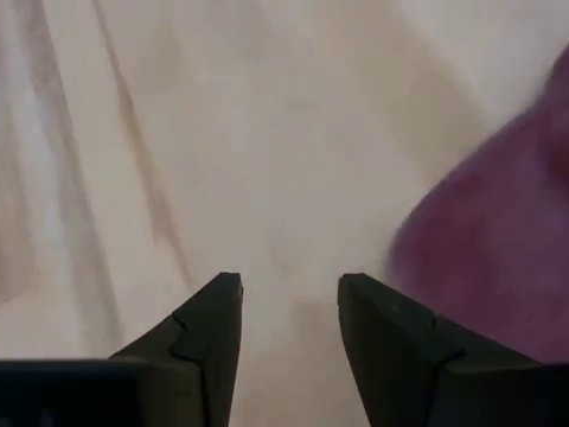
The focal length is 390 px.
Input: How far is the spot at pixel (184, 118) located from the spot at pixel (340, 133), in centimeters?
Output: 10.3 centimeters
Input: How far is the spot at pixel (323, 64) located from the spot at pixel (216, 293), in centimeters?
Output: 20.3 centimeters
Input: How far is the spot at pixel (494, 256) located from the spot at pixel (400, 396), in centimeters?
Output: 10.7 centimeters
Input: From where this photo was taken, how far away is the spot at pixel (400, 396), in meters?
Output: 0.073 meters
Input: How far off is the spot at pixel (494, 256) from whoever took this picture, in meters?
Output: 0.158 meters
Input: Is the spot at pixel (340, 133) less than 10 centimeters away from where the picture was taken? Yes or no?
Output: no
